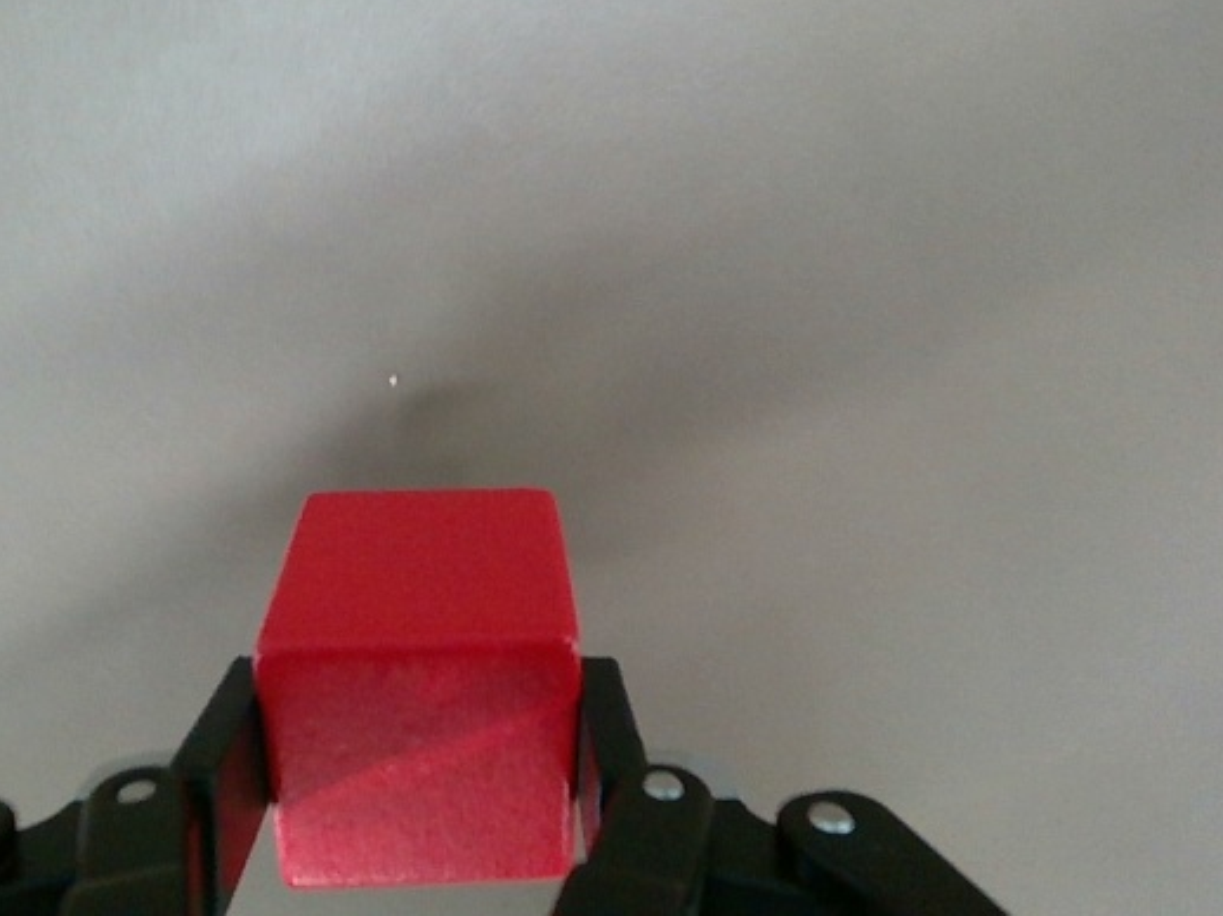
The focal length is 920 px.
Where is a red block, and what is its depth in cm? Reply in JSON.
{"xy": [416, 645], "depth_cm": 13.5}
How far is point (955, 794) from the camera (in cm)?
31.0
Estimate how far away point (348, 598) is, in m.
0.146
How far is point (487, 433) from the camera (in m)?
0.262
